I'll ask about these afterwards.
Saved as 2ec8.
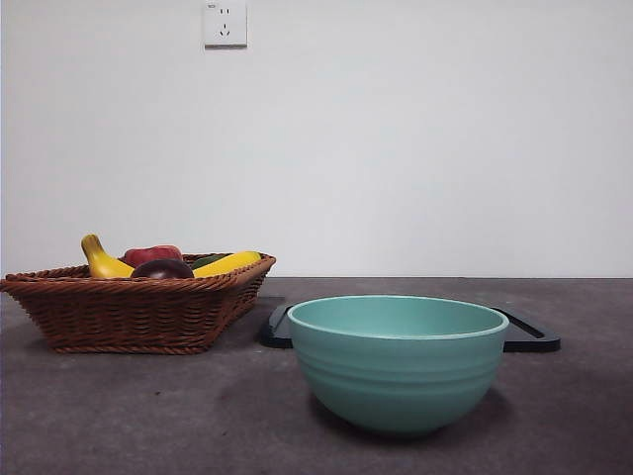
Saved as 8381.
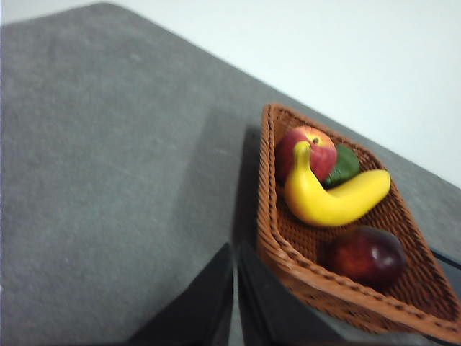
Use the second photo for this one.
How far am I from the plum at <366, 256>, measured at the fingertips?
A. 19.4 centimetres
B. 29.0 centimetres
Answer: A
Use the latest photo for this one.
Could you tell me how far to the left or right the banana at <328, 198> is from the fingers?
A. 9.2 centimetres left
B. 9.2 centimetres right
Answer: B
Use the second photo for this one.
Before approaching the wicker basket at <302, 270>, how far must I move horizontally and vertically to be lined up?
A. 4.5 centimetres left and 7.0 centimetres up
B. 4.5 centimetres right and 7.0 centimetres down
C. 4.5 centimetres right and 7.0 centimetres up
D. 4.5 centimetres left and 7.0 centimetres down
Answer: B
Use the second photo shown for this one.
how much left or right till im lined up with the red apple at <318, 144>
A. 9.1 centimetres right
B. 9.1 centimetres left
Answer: A
